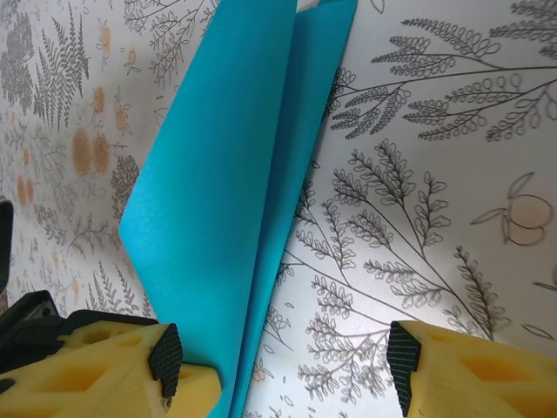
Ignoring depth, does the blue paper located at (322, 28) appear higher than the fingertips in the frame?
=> yes
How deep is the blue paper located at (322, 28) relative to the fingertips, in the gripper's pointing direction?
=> 0.065 meters
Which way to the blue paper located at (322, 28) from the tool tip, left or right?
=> right
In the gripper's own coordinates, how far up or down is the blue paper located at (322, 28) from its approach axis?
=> 0.079 meters up
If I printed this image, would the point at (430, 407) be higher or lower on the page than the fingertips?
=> lower
